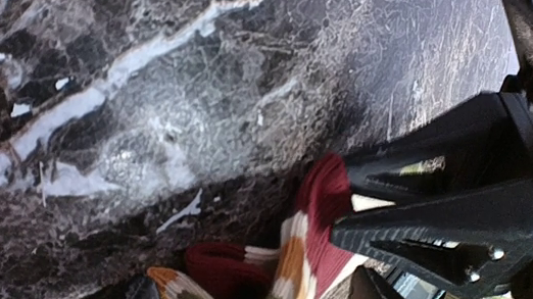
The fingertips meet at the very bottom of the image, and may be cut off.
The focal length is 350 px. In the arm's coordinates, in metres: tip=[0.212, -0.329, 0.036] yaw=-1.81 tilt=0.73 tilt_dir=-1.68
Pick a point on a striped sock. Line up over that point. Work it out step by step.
Striped sock: at (242, 297)
Where the gripper would land: (221, 260)
Gap right in the image: about 0.001 m
Gap up in the image: about -0.012 m
Image right, in the arm's axes = (cos(yaw), sin(yaw)) = (cos(-1.81), sin(-1.81)) = (-0.237, -0.972)
Image up, in the arm's axes = (-sin(yaw), cos(yaw)) = (0.972, -0.237)
Move = gap right * image right + gap up * image up = 0.001 * (-0.237, -0.972) + (-0.012) * (0.972, -0.237) = (-0.012, 0.002) m
New position = tip + move = (0.212, -0.329) + (-0.012, 0.002) = (0.200, -0.327) m
Length of the move = sqrt((-0.012)^2 + 0.002^2) = 0.012 m
Lined up before the move (within 0.02 m)? 0.012 < 0.02, so yes
